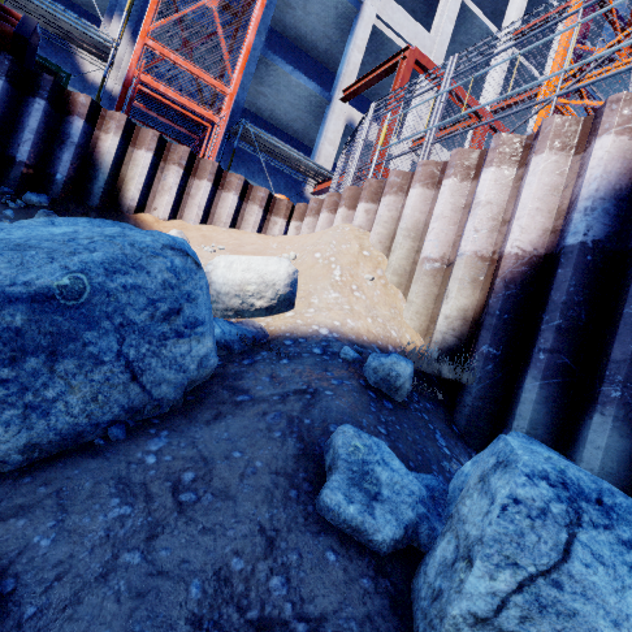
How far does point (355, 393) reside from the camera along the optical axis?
2.71m

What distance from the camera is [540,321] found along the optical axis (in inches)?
134

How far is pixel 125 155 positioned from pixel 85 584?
21.2 ft

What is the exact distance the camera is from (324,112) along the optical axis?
1825cm

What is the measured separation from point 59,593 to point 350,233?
4.93 meters

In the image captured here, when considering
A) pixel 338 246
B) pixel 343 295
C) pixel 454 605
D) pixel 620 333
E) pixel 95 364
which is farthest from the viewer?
pixel 338 246

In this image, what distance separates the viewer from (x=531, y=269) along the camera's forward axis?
3.68m

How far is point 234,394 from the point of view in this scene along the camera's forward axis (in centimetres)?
248

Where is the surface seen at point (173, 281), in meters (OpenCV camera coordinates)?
(-0.76, -0.18, 2.15)

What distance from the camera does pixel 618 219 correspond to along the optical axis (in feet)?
10.8

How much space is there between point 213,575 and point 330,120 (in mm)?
18056

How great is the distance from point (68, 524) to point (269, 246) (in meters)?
5.21

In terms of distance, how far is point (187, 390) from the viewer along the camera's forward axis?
2.39m

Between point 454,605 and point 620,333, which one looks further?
point 620,333

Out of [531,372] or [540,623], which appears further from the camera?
[531,372]

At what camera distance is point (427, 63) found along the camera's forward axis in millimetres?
14471

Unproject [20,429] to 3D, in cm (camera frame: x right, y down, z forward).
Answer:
(-123, 47, 162)

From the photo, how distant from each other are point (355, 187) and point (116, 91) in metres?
11.0

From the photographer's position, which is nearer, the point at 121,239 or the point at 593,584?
the point at 593,584

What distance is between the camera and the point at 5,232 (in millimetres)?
1984

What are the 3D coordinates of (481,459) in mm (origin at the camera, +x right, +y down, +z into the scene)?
(583, 514, 1500)

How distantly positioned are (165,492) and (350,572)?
0.80 metres

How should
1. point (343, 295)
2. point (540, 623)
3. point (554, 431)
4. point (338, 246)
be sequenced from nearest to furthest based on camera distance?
point (540, 623), point (554, 431), point (343, 295), point (338, 246)
